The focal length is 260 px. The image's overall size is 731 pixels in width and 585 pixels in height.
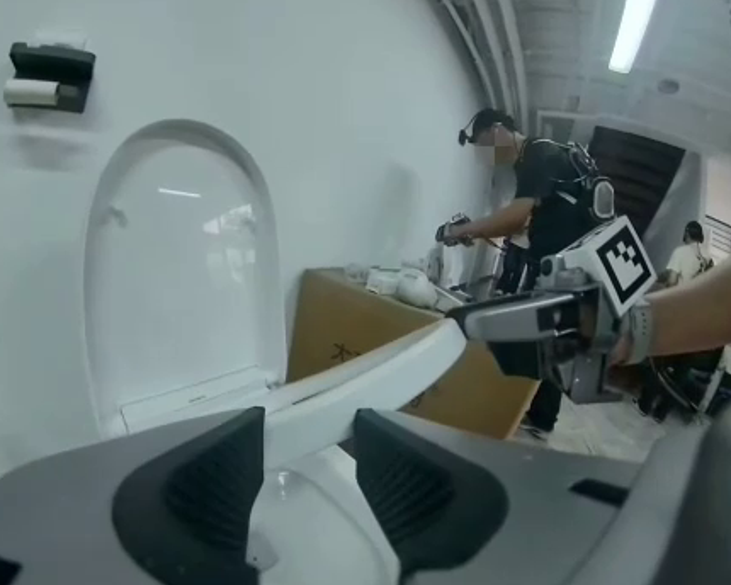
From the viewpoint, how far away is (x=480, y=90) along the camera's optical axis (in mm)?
2357

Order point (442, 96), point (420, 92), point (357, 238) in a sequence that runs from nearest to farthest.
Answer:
point (357, 238)
point (420, 92)
point (442, 96)

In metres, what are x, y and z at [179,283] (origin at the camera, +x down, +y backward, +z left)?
(-0.016, -0.368, 0.319)

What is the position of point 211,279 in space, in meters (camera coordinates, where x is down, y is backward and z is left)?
(-0.024, -0.422, 0.286)

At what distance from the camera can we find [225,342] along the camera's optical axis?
462 mm

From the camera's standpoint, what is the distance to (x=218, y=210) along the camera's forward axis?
41.5 centimetres

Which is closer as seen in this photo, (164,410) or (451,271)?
(164,410)

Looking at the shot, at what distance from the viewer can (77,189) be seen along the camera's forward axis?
0.293 m

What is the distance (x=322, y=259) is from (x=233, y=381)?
641mm

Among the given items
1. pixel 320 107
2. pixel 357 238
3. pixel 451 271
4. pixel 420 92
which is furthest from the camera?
pixel 451 271

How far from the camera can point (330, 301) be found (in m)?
0.872

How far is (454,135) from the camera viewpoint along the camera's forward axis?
1913 mm

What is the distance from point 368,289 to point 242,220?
1.578ft

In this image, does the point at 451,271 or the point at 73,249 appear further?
the point at 451,271

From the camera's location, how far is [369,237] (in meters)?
1.255

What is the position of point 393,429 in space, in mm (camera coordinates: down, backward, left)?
(47, -85, -11)

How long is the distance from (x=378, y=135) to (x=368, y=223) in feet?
1.361

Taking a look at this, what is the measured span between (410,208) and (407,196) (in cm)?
9.4

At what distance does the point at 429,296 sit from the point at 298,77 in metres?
0.816

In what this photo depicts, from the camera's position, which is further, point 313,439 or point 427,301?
point 427,301

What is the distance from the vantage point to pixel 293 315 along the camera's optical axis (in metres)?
0.967

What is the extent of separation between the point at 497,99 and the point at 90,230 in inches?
140.06

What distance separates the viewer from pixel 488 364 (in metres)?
0.618
